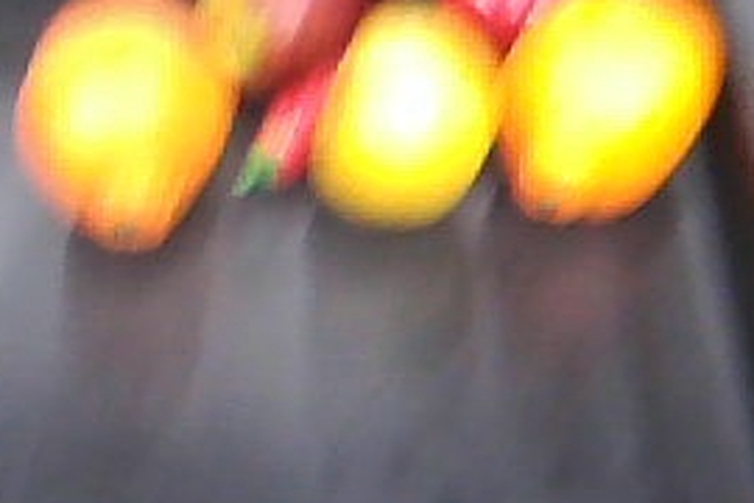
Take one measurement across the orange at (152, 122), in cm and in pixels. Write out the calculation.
Real size ≈ 8.9 cm
Edge pixels: (32, 63), (219, 156)
Apparent size = √((219 - 32)² + (156 - 63)²) = 209 px
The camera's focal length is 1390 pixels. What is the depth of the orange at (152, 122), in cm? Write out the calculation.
Depth = focal length · real size / apparent size = 1390 · 8.9 / 209 = 59.2 cm
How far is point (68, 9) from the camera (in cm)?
74.2
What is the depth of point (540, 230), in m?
0.639
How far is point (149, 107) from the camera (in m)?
0.581
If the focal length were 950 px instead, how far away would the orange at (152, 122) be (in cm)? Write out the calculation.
Depth = focal length · real size / apparent size = 950 · 8.9 / 209 = 40.5 cm
